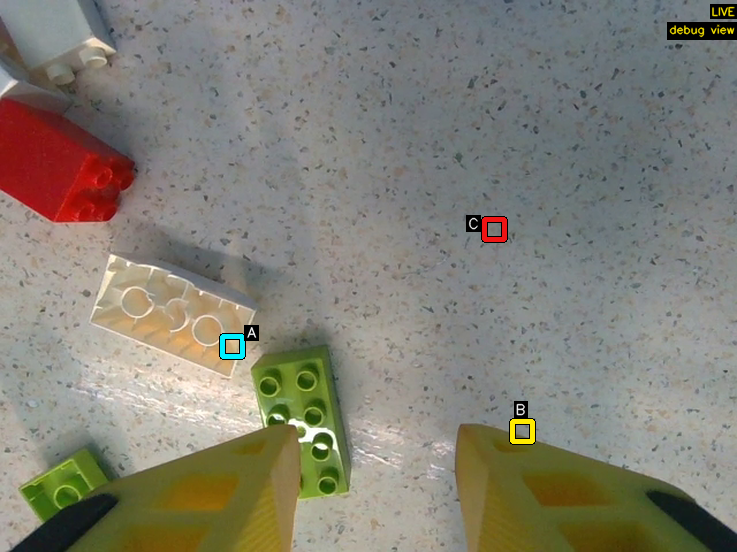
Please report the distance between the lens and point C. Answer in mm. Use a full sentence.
The scene depth at point C is 200 mm.
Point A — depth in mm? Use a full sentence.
The camera sees point A at a depth of 186 mm.
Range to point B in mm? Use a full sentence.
The distance from the camera to point B comes out to 212 mm.
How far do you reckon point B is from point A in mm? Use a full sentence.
The segment joining point B and point A has a length of 139 mm.
